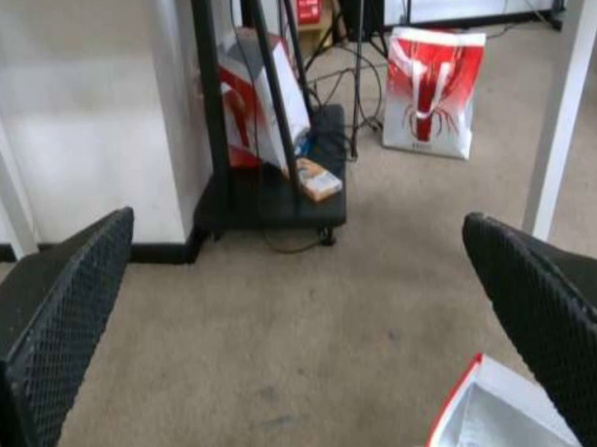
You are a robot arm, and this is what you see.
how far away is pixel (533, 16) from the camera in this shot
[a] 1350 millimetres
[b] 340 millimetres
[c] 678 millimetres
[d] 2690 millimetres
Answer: [d]
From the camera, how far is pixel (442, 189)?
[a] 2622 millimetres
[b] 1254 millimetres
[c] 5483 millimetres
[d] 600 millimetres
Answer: [b]
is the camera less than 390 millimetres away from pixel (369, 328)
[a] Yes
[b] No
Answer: [b]
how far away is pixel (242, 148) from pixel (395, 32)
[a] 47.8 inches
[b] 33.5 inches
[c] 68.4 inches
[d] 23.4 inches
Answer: [d]
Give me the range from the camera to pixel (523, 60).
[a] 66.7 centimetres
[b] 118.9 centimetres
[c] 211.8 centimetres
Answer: [c]
